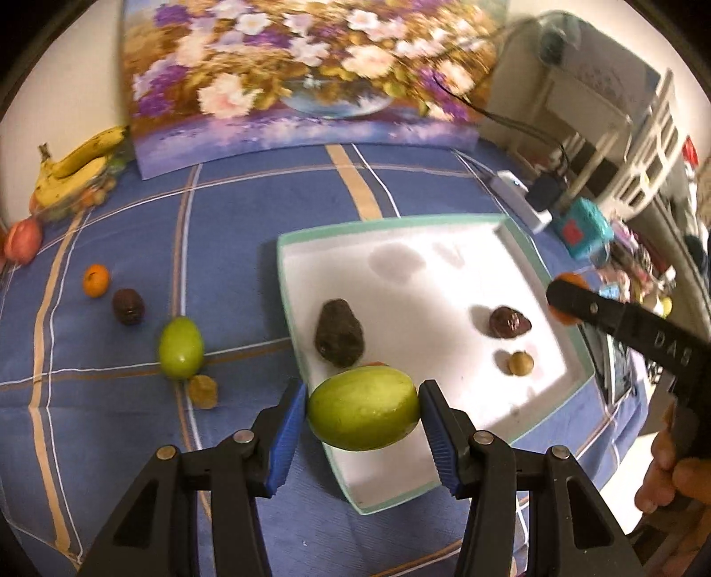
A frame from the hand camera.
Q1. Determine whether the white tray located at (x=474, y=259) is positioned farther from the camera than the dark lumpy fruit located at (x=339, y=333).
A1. Yep.

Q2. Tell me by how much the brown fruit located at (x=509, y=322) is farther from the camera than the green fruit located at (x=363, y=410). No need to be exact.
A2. 12 centimeters.

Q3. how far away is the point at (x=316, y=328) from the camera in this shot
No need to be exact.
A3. 22 centimeters.

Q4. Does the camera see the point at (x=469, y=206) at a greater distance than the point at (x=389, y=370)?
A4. Yep.

